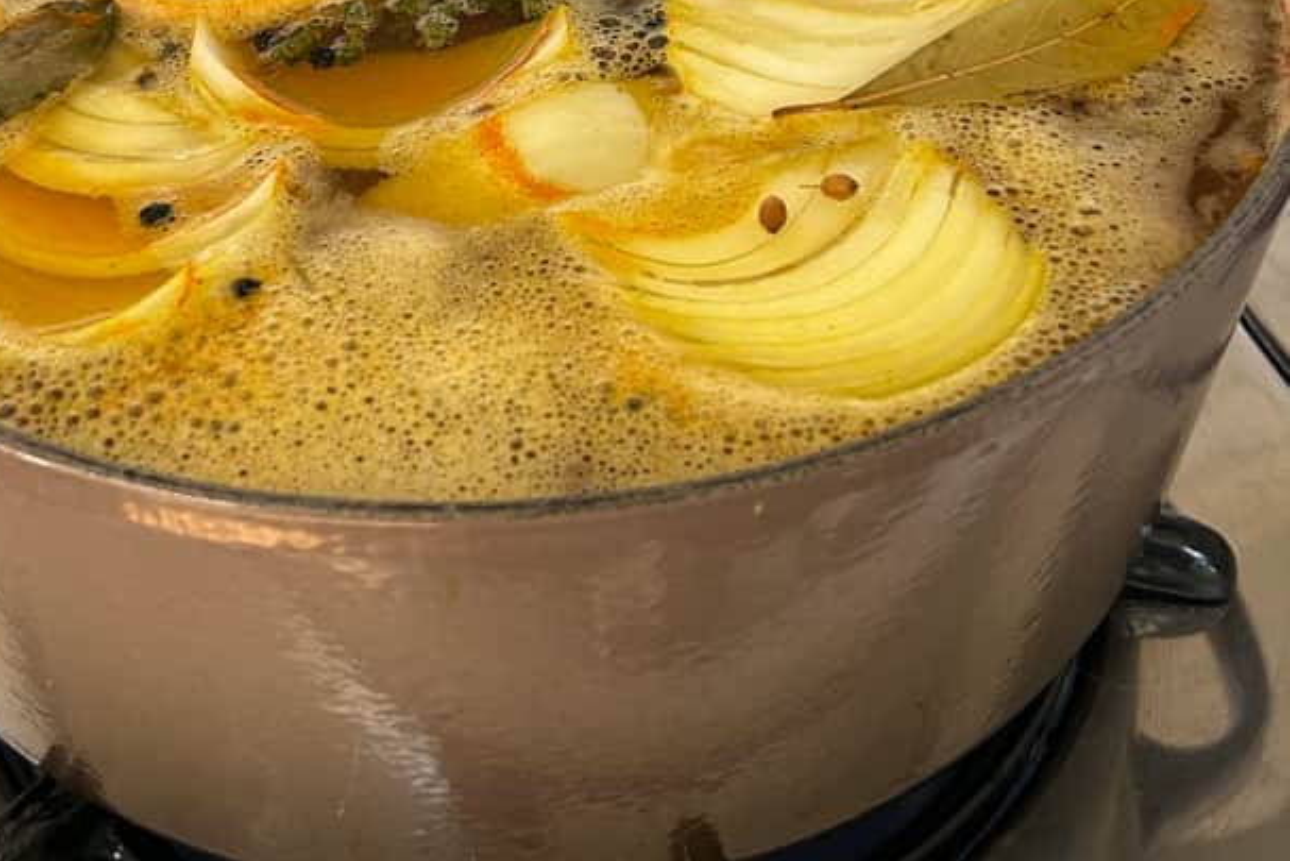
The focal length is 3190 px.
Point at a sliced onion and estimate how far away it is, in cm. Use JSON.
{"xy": [838, 271], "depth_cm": 47.5}
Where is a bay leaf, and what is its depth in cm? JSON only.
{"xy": [1055, 35], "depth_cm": 52.3}
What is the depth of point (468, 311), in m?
0.48
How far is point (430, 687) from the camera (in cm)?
42.3
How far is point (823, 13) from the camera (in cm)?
53.3
